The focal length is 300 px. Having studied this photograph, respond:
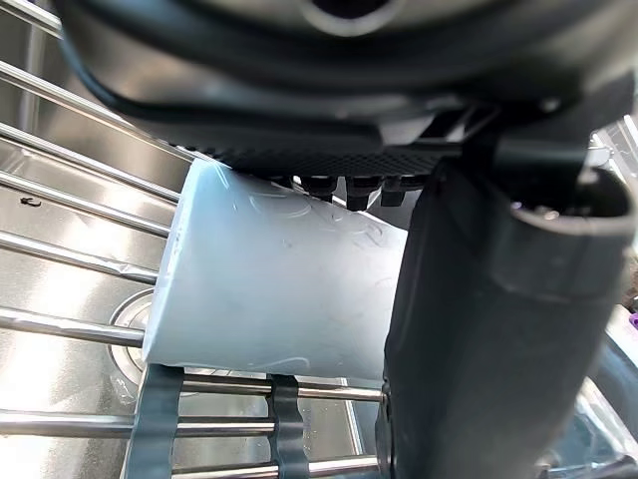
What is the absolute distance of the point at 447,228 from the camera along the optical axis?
5.1cm

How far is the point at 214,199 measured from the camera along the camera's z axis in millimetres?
82

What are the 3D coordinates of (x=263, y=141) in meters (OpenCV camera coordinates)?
(-0.013, -0.022, 0.058)

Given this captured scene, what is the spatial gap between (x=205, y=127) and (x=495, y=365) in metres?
0.07

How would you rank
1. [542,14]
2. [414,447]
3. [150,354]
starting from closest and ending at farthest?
[542,14], [414,447], [150,354]

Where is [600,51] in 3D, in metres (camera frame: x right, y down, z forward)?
(0.035, -0.026, 0.038)

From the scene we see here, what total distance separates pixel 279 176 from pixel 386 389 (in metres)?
0.07

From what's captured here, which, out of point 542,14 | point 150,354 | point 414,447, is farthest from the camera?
point 150,354

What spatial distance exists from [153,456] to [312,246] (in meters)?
0.07

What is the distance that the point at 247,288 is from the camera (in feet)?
0.27

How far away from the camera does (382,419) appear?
78 millimetres

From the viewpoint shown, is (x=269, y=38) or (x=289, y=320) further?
(x=289, y=320)

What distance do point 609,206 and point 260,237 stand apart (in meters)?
0.07

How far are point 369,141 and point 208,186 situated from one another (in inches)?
1.97

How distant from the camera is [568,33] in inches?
1.44

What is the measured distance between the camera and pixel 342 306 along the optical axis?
0.09 metres

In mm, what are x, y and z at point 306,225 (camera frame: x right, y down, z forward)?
(-8, -9, 91)

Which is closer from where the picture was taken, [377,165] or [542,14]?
[542,14]

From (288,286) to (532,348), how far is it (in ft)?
0.19

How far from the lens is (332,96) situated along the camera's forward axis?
0.05 metres

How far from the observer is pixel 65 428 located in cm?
9.6

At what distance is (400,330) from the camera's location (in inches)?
2.53
